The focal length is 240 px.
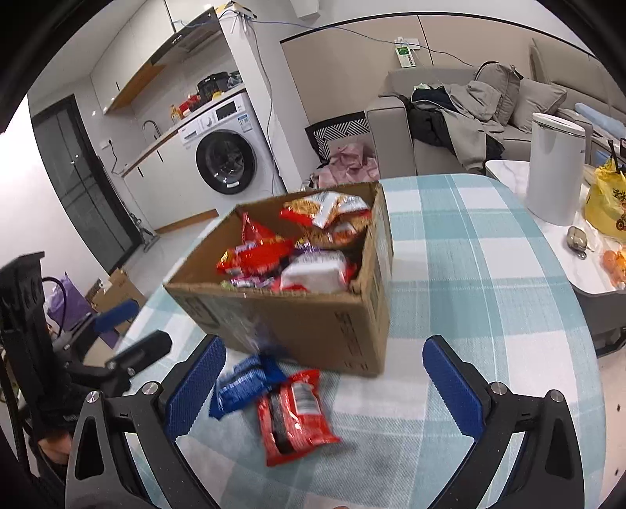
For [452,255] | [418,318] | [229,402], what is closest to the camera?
[229,402]

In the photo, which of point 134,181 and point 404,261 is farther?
point 134,181

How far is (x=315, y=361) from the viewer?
18.9cm

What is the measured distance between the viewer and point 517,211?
0.28m

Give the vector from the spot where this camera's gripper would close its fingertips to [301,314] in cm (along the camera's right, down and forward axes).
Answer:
(-1.5, -1.1, 1.3)

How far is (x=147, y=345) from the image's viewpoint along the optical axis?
13.1cm

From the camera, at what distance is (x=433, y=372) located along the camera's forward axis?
9.0cm

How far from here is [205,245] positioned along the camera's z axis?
249 mm

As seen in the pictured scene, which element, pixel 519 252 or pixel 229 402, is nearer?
pixel 229 402

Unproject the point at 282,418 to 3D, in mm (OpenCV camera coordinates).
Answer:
(-32, 113, 159)

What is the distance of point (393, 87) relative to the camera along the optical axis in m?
1.23

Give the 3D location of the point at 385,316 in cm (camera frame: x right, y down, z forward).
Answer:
(4.9, 3.6, 18.6)

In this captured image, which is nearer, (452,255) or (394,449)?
(394,449)

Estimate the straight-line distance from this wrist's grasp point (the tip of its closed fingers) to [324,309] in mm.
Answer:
16

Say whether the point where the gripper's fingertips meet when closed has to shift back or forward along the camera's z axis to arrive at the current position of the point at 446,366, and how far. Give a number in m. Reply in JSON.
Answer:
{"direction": "back", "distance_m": 0.049}

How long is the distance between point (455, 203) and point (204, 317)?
0.38 meters

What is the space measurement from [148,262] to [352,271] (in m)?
2.31

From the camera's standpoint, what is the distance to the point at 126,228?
73.76 inches

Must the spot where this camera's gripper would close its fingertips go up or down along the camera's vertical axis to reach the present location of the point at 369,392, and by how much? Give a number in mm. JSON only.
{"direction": "down", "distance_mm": 64}

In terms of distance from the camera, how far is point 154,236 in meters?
2.15

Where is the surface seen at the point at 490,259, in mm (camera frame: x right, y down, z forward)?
(196, -14, 235)

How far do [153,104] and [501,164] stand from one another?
2.85 m

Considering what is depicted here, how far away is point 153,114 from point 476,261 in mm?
2878

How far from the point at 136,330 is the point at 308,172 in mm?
1516

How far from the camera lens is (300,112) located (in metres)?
1.50

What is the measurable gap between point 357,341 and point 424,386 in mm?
82

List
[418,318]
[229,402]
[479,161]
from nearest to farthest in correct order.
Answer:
[229,402], [418,318], [479,161]
